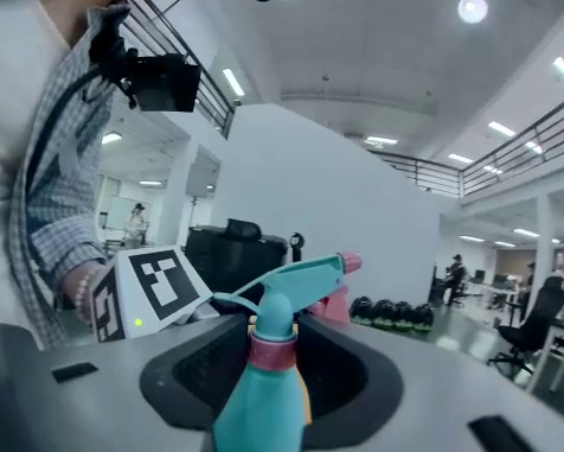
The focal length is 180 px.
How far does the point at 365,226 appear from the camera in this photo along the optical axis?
8.430 feet

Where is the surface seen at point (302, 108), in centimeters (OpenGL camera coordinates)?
(68.8, 369.0, -504.9)

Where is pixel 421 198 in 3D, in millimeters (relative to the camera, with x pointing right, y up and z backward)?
(2270, 447, -2510)

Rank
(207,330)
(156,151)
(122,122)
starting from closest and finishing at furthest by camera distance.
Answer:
(207,330), (122,122), (156,151)

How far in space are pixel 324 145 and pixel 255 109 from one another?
5.136ft

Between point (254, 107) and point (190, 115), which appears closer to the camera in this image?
point (190, 115)

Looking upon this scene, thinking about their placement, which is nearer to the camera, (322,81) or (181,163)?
(181,163)

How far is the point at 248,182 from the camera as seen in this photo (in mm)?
2942

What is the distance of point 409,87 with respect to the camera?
11.025 feet

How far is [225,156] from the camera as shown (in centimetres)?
312.2

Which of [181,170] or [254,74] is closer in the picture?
[181,170]

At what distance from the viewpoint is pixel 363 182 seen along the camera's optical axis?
264.9cm

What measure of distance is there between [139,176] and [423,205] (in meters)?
6.772

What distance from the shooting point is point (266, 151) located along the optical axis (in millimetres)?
2957

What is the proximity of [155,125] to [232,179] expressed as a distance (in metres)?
1.663

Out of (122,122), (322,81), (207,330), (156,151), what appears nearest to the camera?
(207,330)

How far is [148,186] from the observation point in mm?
4516

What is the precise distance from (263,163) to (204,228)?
1473 millimetres

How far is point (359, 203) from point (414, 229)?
3.228ft

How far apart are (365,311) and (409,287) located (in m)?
0.844

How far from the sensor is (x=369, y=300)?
93.32 inches

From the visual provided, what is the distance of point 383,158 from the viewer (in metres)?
4.058

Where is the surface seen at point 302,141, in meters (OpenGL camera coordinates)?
(0.361, 1.424, -2.864)
